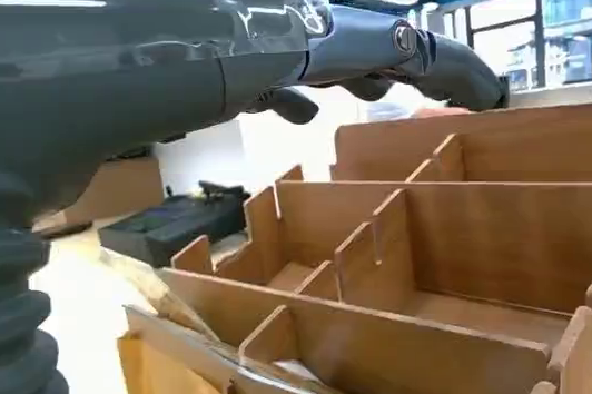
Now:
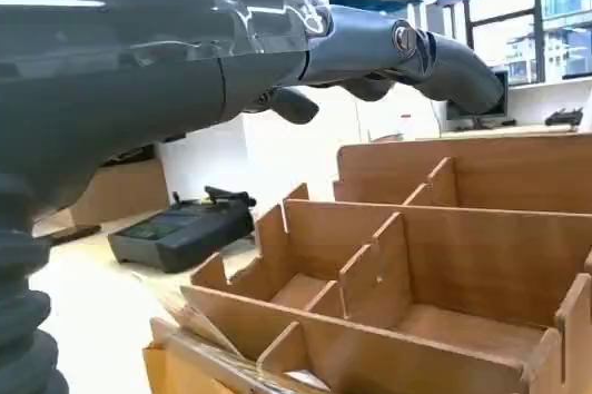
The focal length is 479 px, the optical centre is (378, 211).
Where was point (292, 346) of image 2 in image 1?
[279, 333]
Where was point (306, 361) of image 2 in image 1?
[296, 349]
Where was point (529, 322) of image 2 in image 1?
[549, 310]
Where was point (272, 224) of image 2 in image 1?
[263, 206]
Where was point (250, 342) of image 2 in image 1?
[233, 329]
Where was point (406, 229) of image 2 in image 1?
[409, 207]
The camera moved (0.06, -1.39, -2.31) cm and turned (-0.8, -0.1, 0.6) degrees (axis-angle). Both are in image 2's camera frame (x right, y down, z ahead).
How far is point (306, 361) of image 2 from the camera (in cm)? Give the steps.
In image 1: (296, 349)
Lens distortion: small
Without the rotation = (296, 349) rotated by (0.8, 0.1, -0.6) degrees = (299, 343)
Shift in y = 343 − 361 = -18 px
Pixels from centre = 343 − 211 = 132 px
Depth = (focal length × move down − pixels from centre × move ahead) / shift = (479 × (-1.39) − 132 × (-2.31)) / (-18) = (-665.81 − (-304.92)) / (-18) = -360.89 / (-18) = 20.0 cm
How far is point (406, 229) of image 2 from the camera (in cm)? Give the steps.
In image 1: (409, 207)
Lens distortion: small
Without the rotation = (409, 207) rotated by (0.8, 0.1, -0.6) degrees = (410, 200)
Shift in y = 200 − 229 = -29 px
Pixels from centre = 200 − 211 = -11 px
Depth = (focal length × move down − pixels from centre × move ahead) / shift = (479 × (-1.39) − (-11) × (-2.31)) / (-29) = (-665.81 − 25.41) / (-29) = -691.22 / (-29) = 23.8 cm
